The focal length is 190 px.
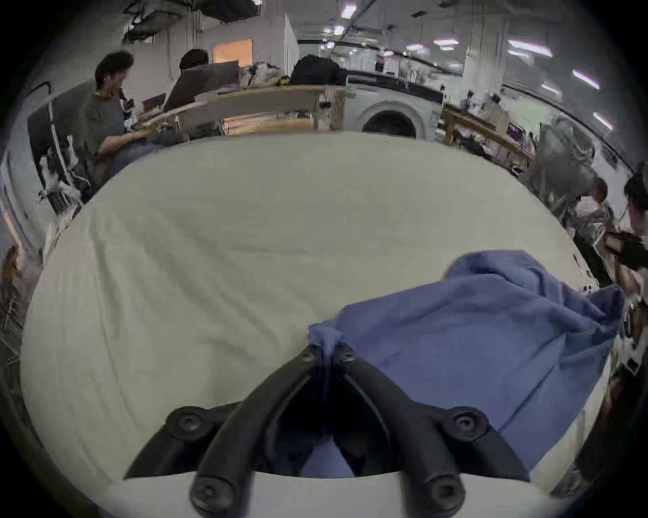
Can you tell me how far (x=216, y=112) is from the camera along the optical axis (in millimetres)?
633

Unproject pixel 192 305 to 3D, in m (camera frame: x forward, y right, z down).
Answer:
(0.150, -0.124, 0.043)

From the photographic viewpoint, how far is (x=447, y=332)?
13.3 cm

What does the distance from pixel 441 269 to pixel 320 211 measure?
0.547 feet

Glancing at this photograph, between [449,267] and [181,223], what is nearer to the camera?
[449,267]

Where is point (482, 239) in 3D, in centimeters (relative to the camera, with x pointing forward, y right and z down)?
(23.8, 25.1, -3.2)

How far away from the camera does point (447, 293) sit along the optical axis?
0.147m

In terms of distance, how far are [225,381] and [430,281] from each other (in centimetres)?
21.0

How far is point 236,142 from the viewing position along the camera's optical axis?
0.487 meters

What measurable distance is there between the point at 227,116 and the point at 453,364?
1166 mm

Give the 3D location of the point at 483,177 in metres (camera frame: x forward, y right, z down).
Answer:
(0.472, 0.547, -0.282)

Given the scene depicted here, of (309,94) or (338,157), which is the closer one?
(338,157)

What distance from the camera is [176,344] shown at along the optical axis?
0.410 ft

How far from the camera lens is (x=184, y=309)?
0.147 m

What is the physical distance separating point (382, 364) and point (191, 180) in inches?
17.34

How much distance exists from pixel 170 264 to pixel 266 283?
124mm

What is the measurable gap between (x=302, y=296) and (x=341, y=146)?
0.455 m

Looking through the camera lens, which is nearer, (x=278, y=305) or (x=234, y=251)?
(x=278, y=305)

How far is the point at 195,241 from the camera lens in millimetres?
201

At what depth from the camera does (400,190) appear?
30.6cm

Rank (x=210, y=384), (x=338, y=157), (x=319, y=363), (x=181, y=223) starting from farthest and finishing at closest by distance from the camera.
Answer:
(x=338, y=157) → (x=181, y=223) → (x=210, y=384) → (x=319, y=363)

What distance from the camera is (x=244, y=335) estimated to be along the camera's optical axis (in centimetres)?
14.0

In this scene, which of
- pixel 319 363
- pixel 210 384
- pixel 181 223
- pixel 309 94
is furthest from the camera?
pixel 309 94
